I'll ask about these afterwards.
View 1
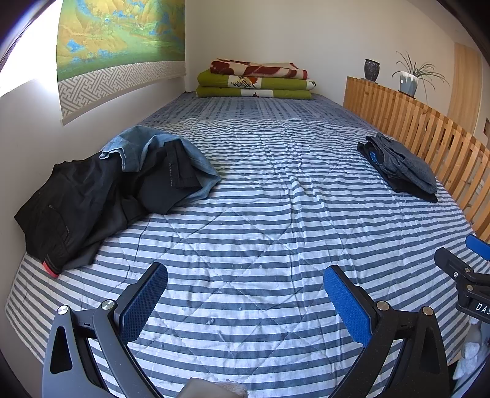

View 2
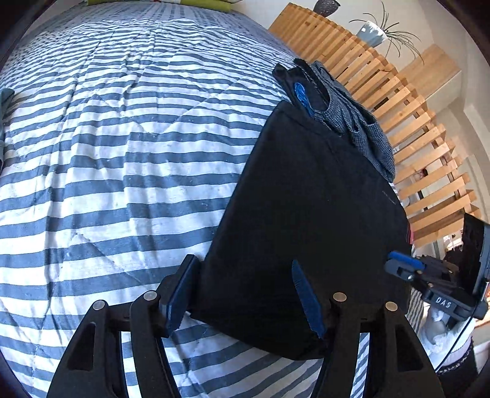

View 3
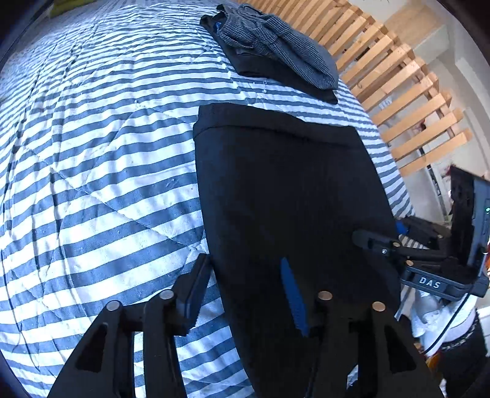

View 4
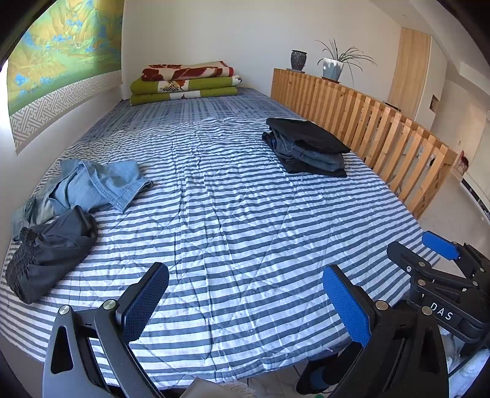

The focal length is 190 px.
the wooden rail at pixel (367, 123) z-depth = 64.5 centimetres
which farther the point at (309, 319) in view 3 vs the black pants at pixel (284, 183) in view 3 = the black pants at pixel (284, 183) in view 3
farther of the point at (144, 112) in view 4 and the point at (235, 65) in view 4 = the point at (235, 65) in view 4
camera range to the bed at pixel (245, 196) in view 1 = 38.6 centimetres
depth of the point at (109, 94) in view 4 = 107.5 centimetres
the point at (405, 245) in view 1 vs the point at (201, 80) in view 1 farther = the point at (201, 80) in view 1
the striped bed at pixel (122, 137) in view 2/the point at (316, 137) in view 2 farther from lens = the point at (316, 137) in view 2
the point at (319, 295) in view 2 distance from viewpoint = 7.7 centimetres
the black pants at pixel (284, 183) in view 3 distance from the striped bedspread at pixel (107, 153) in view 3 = 14.6 centimetres
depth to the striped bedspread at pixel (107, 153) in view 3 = 11.6 centimetres
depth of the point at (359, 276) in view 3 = 14.8 centimetres
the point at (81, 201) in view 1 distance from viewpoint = 26.9 centimetres
